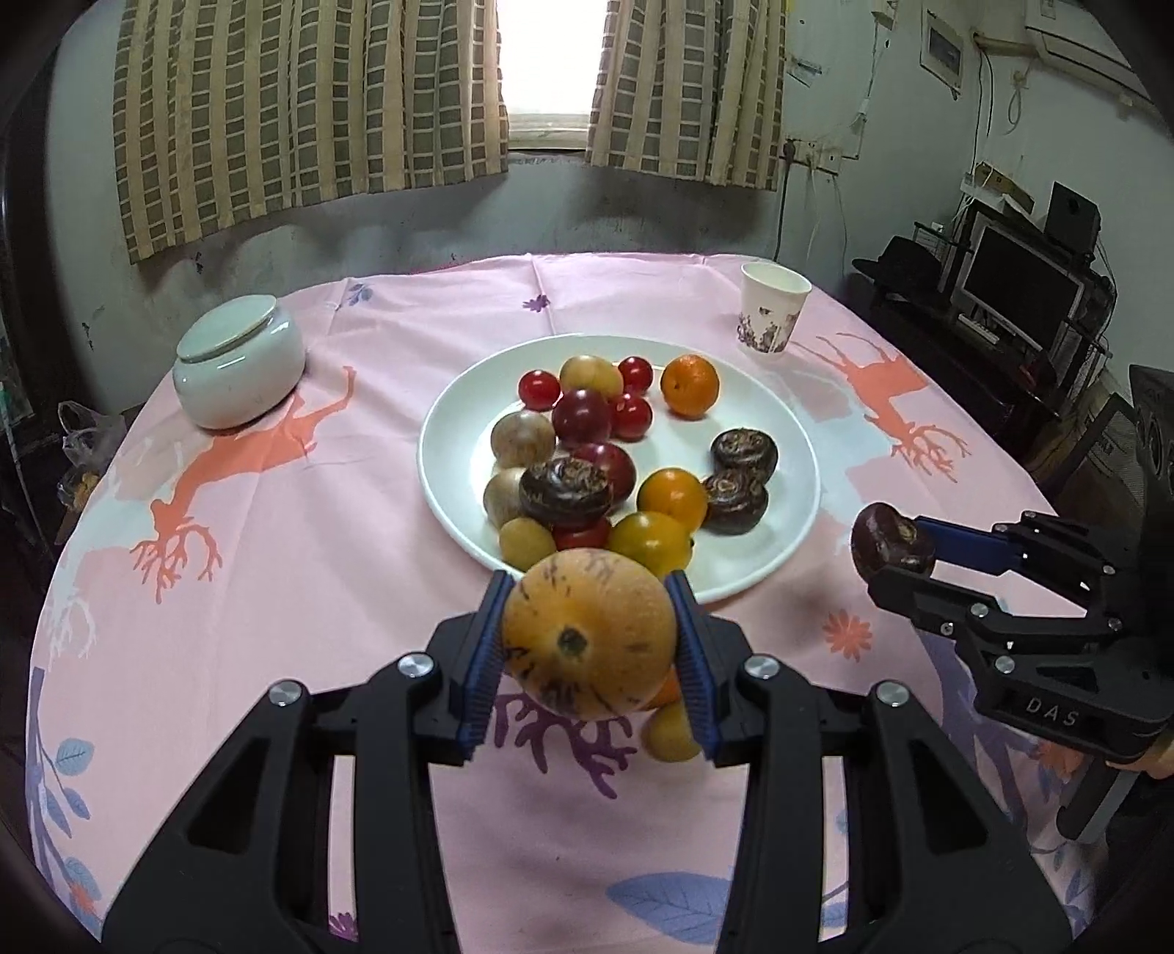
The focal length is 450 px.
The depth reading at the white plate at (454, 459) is 10.9 inches.
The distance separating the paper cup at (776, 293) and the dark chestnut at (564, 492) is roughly 11.5 inches.
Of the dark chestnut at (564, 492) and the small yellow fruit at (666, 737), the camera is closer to the small yellow fruit.
